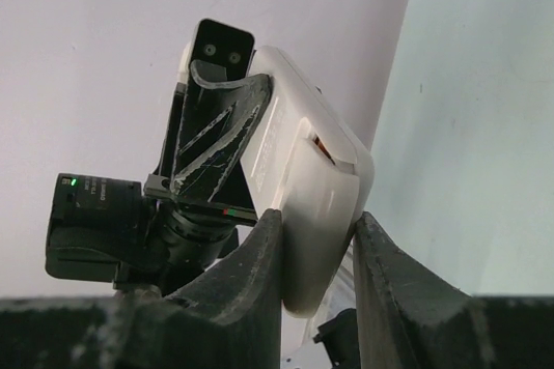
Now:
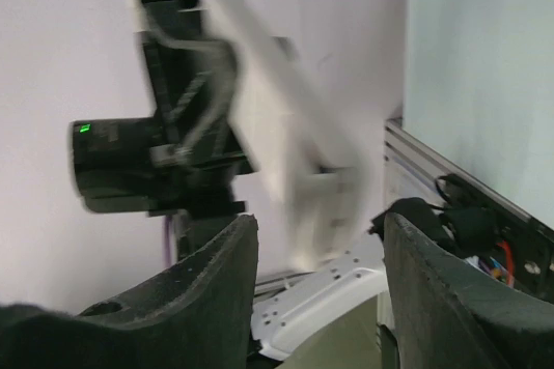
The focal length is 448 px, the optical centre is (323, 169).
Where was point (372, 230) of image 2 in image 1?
[318, 338]
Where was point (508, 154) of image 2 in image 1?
[459, 283]
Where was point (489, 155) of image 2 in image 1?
hidden
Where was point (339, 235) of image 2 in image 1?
moved
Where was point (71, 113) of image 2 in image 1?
[8, 145]
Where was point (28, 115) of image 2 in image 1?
out of view
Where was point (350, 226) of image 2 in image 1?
moved
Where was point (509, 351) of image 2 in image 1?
on the gripper
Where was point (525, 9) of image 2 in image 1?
[494, 154]
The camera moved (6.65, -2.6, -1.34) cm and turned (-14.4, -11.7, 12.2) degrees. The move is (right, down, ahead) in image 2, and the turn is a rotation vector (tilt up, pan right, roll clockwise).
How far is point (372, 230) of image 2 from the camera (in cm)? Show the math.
Match in image 1: (318, 338)
Lens distortion: small
With the camera's turn undone = (318, 338) rotated by (14.4, 11.7, -12.2) degrees = (431, 209)
Parallax in x = 431 − 372 = 59 px
Pixels from centre = 431 − 323 = 108 px
Depth = (focal length × move right − pixels from centre × move ahead) ÷ parallax = (448 × 6.65 − 108 × (-1.34)) ÷ 59 = (2979.2 − (-144.72)) ÷ 59 = 3123.92 ÷ 59 = 52.9 cm
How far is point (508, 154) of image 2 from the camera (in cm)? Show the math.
Match in image 1: (459, 283)
Lens distortion: small
With the camera's turn undone = (459, 283) rotated by (14.4, 11.7, -12.2) degrees = (573, 130)
Parallax in x = 573 − 508 = 65 px
Pixels from centre = 573 − 323 = 250 px
Depth = (focal length × move right − pixels from centre × move ahead) ÷ parallax = (448 × 6.65 − 250 × (-1.34)) ÷ 65 = (2979.2 − (-335)) ÷ 65 = 3314.2 ÷ 65 = 51.0 cm
